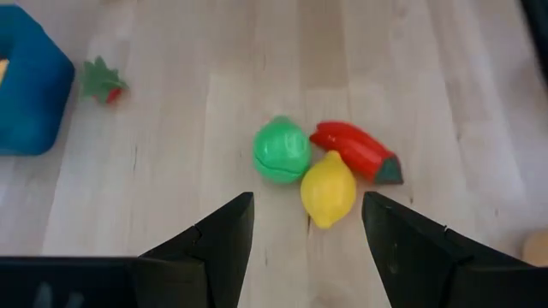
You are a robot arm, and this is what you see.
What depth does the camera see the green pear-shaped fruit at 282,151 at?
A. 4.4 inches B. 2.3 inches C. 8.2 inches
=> C
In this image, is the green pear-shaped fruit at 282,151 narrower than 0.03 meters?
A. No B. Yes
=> A
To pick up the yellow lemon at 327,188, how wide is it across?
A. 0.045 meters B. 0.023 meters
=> A
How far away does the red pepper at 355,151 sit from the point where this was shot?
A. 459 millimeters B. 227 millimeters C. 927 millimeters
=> B
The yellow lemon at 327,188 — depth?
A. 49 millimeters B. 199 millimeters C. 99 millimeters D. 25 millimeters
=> B
